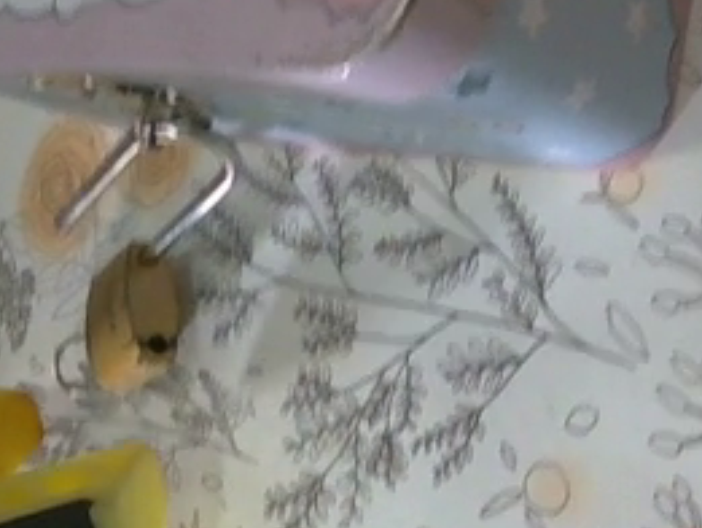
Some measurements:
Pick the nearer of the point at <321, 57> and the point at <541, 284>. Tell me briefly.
Pretty sure it's the point at <321, 57>.
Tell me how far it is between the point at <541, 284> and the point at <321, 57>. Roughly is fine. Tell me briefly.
roughly 3 in
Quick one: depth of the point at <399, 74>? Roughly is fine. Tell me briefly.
Close to 5 in.
